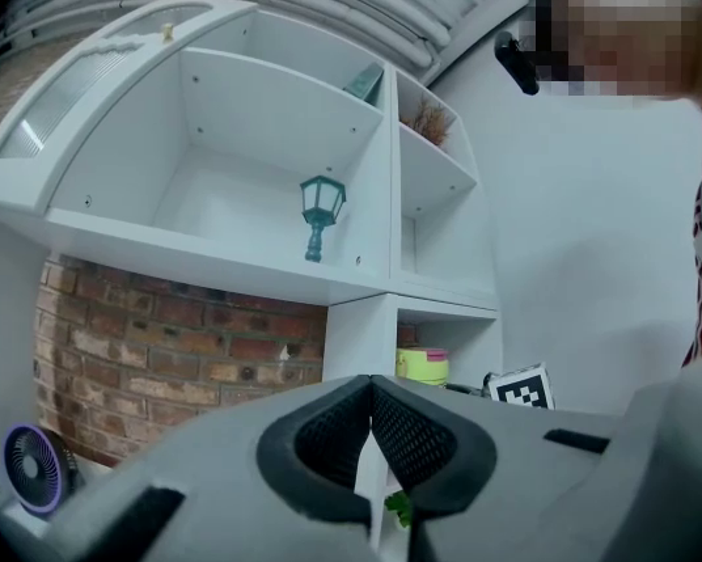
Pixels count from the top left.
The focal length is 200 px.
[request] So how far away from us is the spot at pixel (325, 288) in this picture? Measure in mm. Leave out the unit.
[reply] 243
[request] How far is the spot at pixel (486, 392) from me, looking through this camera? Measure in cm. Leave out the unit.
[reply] 20.6
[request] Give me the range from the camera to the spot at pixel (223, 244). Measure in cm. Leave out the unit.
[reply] 15.9
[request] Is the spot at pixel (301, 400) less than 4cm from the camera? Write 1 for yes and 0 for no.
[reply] 0
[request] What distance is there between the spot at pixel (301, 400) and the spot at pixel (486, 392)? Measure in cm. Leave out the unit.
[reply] 25.4
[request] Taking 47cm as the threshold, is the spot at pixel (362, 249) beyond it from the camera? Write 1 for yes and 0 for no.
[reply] 0
